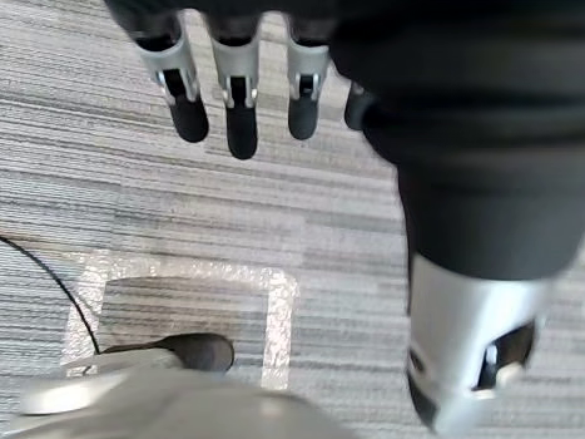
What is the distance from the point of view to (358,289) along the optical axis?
625 mm

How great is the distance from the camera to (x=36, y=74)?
1.864 feet

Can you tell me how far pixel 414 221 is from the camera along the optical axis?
6.2 centimetres

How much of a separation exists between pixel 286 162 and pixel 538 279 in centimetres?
59.1

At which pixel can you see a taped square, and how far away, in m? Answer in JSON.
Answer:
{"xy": [279, 322], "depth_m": 0.585}

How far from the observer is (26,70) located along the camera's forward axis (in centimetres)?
56.6

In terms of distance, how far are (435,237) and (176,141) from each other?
0.592 metres

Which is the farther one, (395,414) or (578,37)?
(395,414)

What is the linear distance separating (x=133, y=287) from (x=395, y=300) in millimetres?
414

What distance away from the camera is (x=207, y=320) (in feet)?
1.844

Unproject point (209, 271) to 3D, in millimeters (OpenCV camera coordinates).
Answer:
(-125, 79, 575)

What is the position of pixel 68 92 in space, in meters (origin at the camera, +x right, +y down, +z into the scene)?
(-0.343, -0.195, 0.574)

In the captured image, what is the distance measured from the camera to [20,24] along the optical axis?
0.576m

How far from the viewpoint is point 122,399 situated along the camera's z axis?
0.670ft

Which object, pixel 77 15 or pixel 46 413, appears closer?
pixel 46 413

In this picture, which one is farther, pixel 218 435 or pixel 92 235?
pixel 92 235

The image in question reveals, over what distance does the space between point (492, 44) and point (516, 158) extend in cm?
1.4

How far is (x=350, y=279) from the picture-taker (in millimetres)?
625
